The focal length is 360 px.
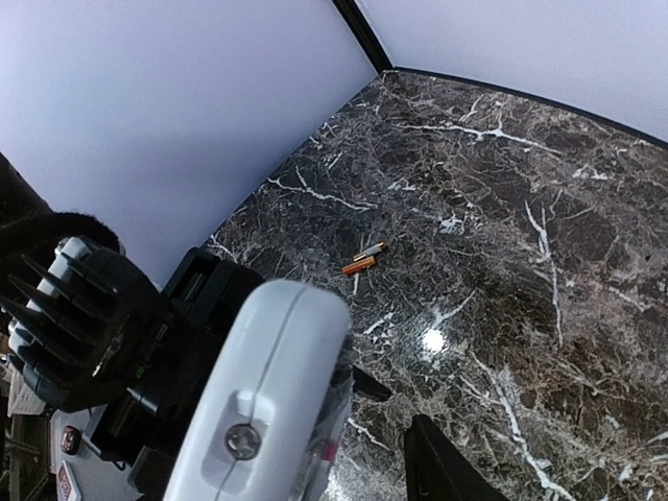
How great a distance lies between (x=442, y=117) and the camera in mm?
515

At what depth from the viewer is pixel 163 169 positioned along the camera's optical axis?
24.70 inches

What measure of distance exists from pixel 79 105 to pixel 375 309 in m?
0.592

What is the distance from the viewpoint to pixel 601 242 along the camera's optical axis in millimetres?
285

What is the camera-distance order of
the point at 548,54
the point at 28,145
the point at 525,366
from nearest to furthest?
the point at 525,366
the point at 548,54
the point at 28,145

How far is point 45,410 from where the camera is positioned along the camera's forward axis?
0.762 metres

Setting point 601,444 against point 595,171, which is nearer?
point 601,444

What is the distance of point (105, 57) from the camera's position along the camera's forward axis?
1.567ft

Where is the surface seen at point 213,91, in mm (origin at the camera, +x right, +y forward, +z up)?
(-208, 605, 300)

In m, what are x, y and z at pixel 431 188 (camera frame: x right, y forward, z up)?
(0.141, 0.451, 0.083)

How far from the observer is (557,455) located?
21.7 cm

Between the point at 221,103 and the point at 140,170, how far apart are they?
0.200 m

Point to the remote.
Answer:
[266, 387]

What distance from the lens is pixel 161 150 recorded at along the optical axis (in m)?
0.608

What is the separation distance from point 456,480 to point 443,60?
670mm

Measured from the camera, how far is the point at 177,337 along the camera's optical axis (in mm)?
126

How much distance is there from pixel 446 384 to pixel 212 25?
66.6 centimetres

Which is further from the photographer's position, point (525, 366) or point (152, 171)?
point (152, 171)
